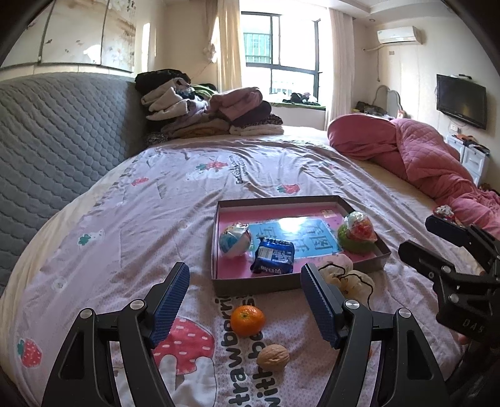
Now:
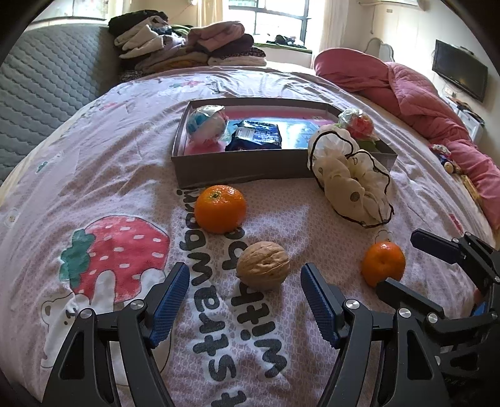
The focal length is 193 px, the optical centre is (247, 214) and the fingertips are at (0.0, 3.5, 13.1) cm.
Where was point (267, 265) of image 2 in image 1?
[275, 360]
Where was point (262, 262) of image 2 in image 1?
[272, 358]
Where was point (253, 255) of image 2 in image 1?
[267, 354]
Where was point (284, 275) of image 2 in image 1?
[285, 363]
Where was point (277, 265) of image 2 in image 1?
[281, 360]
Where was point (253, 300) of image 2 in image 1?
[265, 376]
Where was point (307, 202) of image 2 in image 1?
[307, 312]
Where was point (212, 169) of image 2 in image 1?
[241, 286]
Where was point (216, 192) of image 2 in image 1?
[245, 313]
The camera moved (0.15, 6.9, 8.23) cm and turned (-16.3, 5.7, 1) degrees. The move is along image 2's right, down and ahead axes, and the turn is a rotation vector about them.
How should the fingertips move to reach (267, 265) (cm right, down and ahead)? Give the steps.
Match in image 1: (275, 360)
Lens distortion: too large to triangulate
Depth by eye ≈ 11.3 cm
Right of the camera = (x − centre x) × depth ÷ focal length = (267 − 247) × 11.3 ÷ 193 = 1.2 cm
Down from the camera = (y − centre y) × depth ÷ focal length = (265 − 214) × 11.3 ÷ 193 = 3.0 cm
From the fingertips = (right, down, depth) − fingertips = (1.2, 3.0, 11.3) − (0.0, 3.5, 13.1) = (1.2, -0.5, -1.8) cm
Between the fingers? yes
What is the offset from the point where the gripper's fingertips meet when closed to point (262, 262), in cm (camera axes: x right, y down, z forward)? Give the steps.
Match in image 1: (272, 358)
Lens distortion: too large to triangulate
Depth by eye ≈ 11.4 cm
Right of the camera = (x − centre x) × depth ÷ focal length = (262 − 247) × 11.4 ÷ 193 = 0.9 cm
Down from the camera = (y − centre y) × depth ÷ focal length = (262 − 214) × 11.4 ÷ 193 = 2.8 cm
From the fingertips = (right, down, depth) − fingertips = (0.9, 2.8, 11.4) − (0.0, 3.5, 13.1) = (0.9, -0.7, -1.7) cm
Between the fingers? maybe
